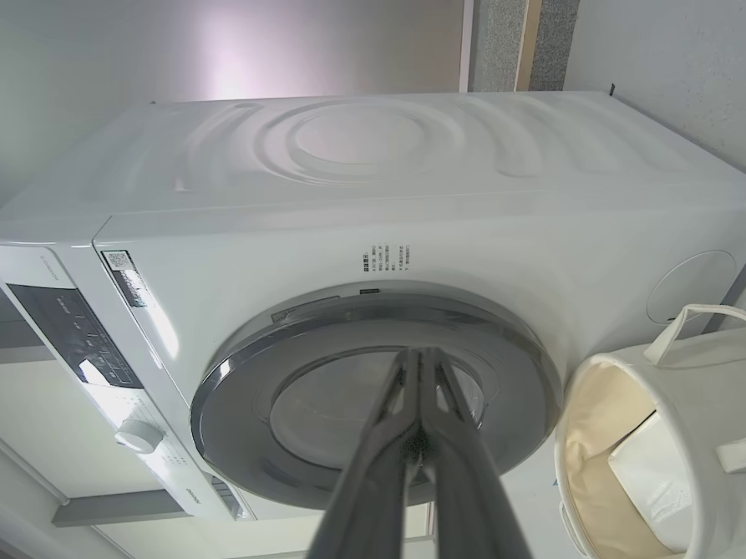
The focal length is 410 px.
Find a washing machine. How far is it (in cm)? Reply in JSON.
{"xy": [259, 241], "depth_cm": 38.2}
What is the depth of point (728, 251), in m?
0.478
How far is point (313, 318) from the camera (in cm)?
40.6
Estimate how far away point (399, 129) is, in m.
0.576
